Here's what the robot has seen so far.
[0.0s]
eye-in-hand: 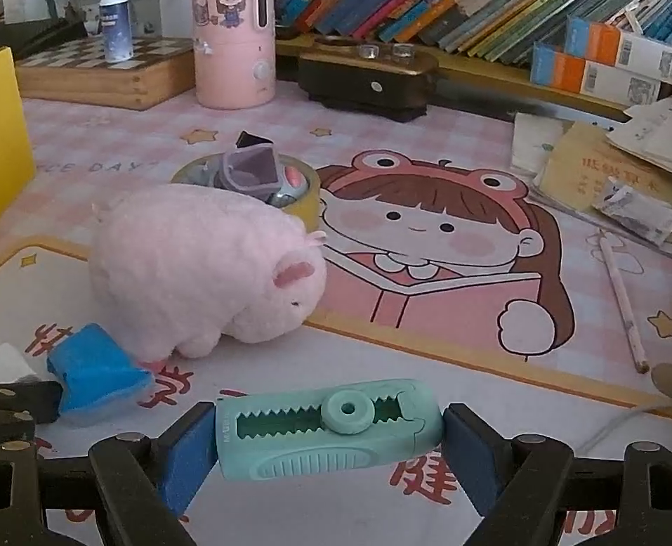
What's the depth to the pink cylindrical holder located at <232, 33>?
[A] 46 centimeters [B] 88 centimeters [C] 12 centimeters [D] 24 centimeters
A
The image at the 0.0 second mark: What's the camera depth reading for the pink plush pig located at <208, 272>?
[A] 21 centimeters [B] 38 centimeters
A
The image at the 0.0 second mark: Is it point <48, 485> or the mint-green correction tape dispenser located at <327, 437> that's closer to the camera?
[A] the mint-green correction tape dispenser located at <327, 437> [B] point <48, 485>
B
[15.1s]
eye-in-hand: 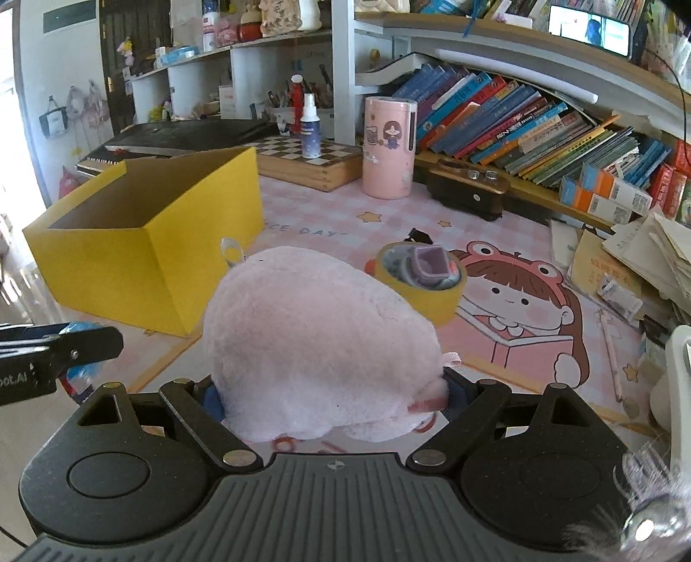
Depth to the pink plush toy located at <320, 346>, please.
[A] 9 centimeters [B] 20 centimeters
A
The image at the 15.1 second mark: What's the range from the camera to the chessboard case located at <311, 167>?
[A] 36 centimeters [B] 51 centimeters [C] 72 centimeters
B
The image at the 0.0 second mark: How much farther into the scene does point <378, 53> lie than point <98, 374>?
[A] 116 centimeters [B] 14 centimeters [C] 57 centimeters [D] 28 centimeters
D
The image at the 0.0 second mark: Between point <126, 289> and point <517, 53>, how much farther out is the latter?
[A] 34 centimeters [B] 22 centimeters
A
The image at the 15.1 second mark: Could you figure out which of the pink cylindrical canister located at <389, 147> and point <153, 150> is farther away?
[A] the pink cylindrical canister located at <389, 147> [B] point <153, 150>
B
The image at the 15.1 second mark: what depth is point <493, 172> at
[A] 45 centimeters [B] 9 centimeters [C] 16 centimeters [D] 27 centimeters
A
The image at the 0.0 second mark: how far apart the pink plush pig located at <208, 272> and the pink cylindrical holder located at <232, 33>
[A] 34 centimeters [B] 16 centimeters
A
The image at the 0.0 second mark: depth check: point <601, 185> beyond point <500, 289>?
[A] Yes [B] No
A
